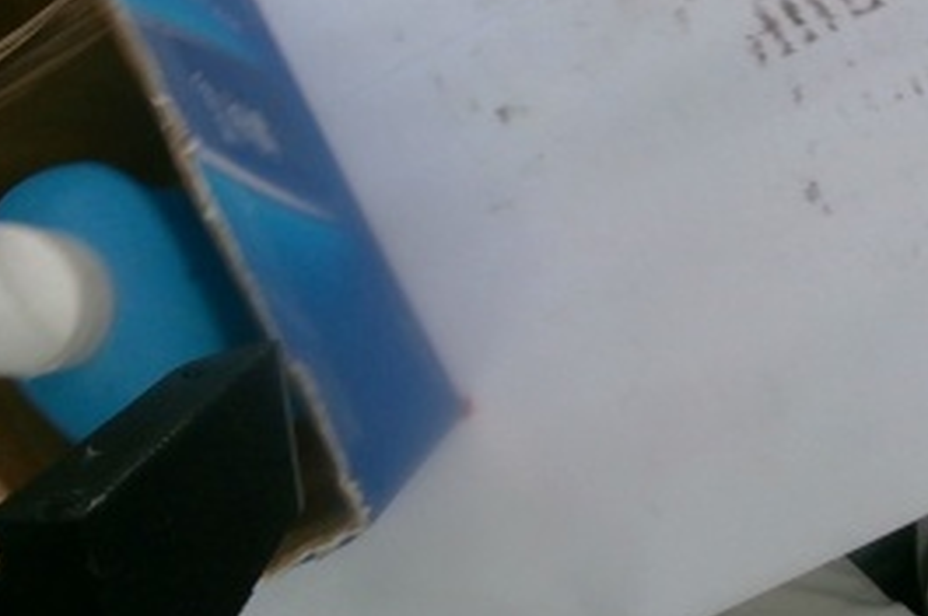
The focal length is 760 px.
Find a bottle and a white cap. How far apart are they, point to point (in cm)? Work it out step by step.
Bottle: pixel (82, 295), depth ≈ 16.6 cm
White cap: pixel (8, 278), depth ≈ 15.7 cm
Gap across the image ≈ 1.1 cm
Depth gap = 16.6 - 15.7 = 0.9 cm
Straight-line distance = √(gap across the image² + depth gap²) = √(1.1² + 0.9²) = 1.4 cm
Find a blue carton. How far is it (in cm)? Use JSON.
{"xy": [250, 148], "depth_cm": 23.2}
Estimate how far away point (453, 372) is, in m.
0.353
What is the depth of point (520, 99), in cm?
34.0
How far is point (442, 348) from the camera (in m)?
0.352
